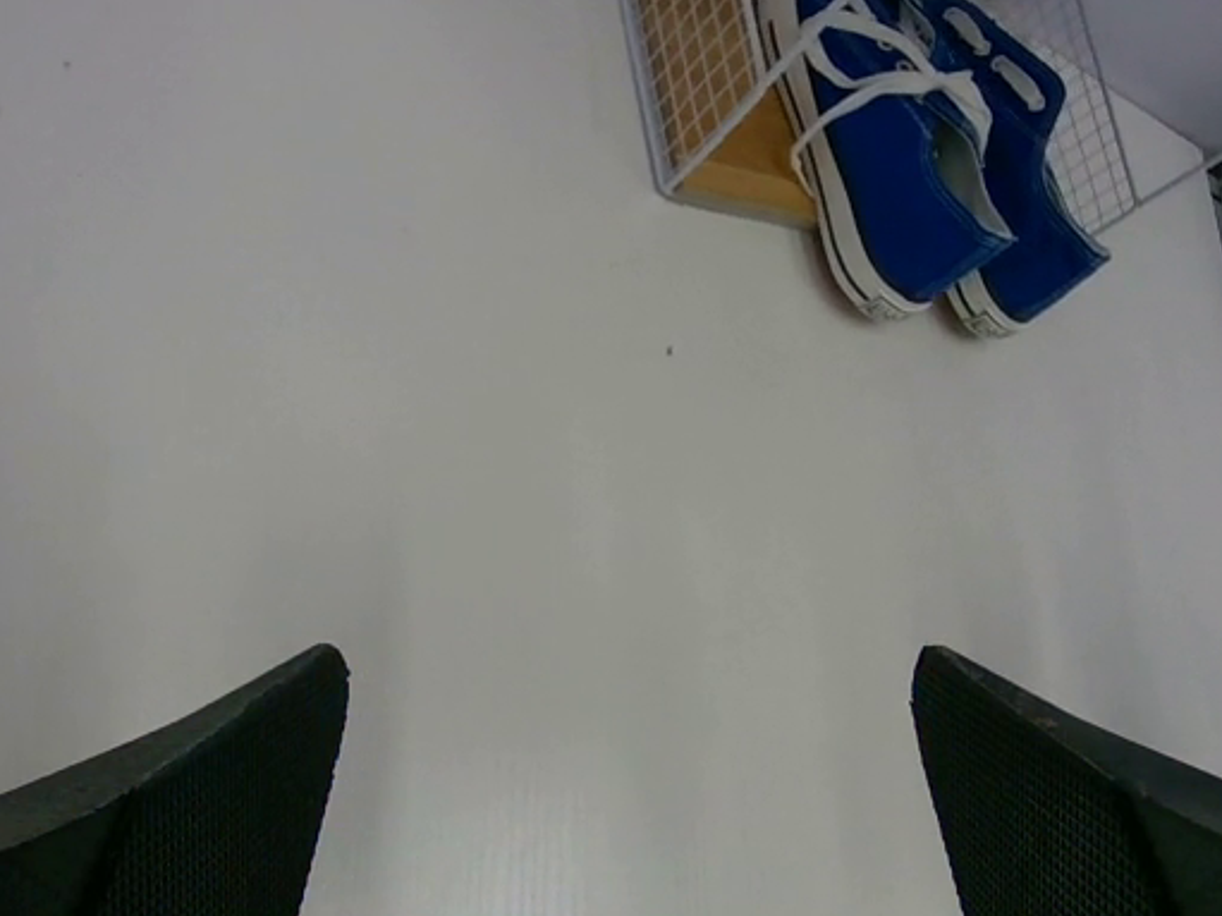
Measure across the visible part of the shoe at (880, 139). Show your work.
True span ≈ 10.0 cm
Endpoints: (792, 161), (989, 113)
Span in the image = √((989 - 792)² + (161 - 113)²) = 203 px
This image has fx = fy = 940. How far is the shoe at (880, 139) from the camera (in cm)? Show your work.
Depth = focal length × true span / span in the image = 940 × 10.0 / 203 = 46.3 cm
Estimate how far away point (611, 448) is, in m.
0.399
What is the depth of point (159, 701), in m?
0.286
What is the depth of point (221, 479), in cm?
31.2
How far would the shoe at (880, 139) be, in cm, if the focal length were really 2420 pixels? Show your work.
Depth = focal length × true span / span in the image = 2420 × 10.0 / 203 = 119.2 cm
